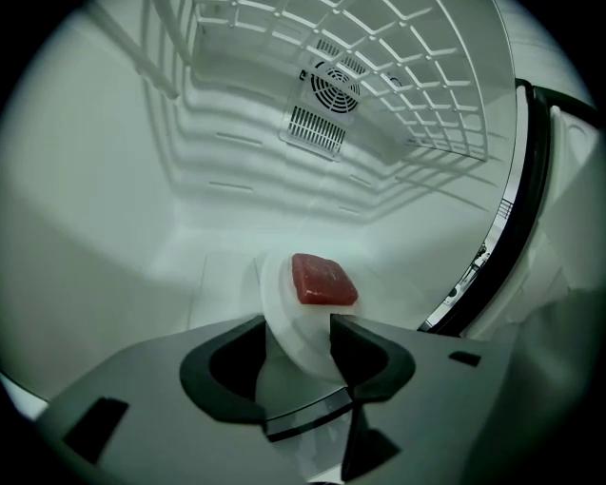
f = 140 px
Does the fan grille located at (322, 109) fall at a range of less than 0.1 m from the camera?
no
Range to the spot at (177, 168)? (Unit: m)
0.121
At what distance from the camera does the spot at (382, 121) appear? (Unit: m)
0.186
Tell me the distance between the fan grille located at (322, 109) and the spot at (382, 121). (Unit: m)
0.118
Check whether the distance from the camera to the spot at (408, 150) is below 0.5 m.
yes
